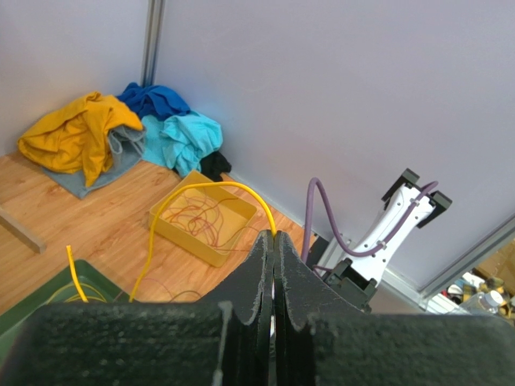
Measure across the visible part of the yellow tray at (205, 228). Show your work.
Physical size ≈ 19.3 cm
Opposite edges: (172, 199), (238, 238)
Size in pixels = √((238 - 172)² + (238 - 199)²) = 77 px
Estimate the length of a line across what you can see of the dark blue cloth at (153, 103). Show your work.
Physical size ≈ 8.4 cm
Opposite edges: (152, 115), (155, 85)
Size in pixels = √((155 - 152)² + (115 - 85)²) = 30 px
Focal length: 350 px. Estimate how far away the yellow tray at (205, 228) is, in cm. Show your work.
Distance = focal length · physical size / size in pixels = 350 · 19.3 / 77 = 87.7 cm
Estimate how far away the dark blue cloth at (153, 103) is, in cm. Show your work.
Distance = focal length · physical size / size in pixels = 350 · 8.4 / 30 = 98.0 cm
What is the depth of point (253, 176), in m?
1.06
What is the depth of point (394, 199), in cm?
55.7
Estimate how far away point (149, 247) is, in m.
0.77
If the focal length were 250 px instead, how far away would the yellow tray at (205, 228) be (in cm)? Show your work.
Distance = focal length · physical size / size in pixels = 250 · 19.3 / 77 = 62.7 cm
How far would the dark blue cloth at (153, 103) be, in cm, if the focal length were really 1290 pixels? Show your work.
Distance = focal length · physical size / size in pixels = 1290 · 8.4 / 30 = 361.2 cm
